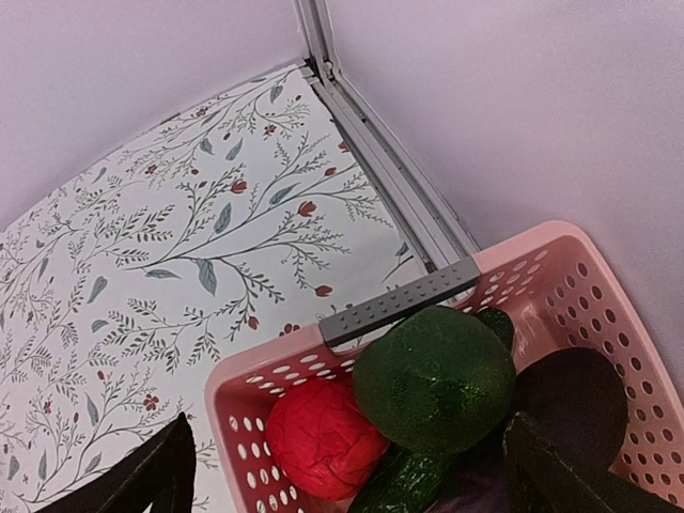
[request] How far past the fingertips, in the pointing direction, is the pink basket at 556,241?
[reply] 90 mm
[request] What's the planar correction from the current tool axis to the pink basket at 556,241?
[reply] right: 108 mm; up: 23 mm
